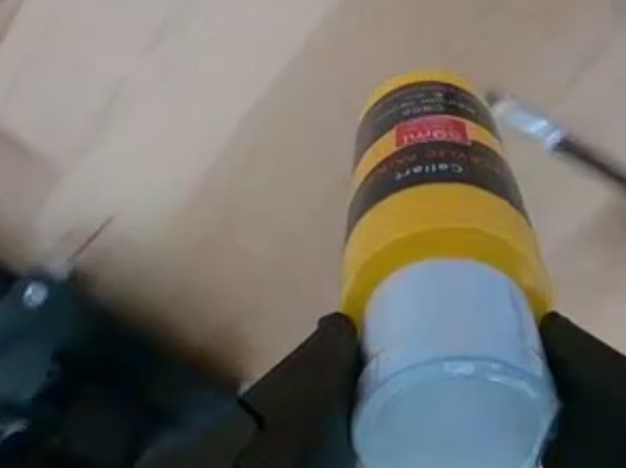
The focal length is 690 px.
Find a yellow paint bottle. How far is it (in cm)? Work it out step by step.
Location: (446, 296)
Opposite edges: (346, 312), (547, 293)
Size in pixels = sqrt((547 - 346)^2 + (312 - 293)^2) = 202 px
Physical size: about 3.0 cm
Distance = focal length * physical size / size in pixels = 690 * 3.0 / 202 = 10.2 cm
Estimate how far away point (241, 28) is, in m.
0.270
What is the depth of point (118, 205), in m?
0.302
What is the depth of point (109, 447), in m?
0.278
